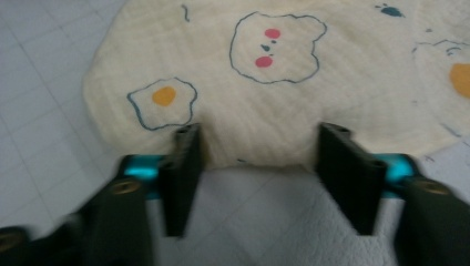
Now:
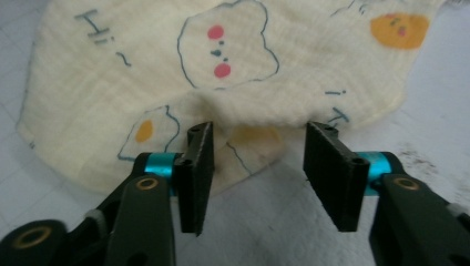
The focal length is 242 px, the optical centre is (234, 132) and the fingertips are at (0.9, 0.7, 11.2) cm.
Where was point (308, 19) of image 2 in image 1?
[366, 44]
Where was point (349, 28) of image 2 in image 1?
[425, 64]
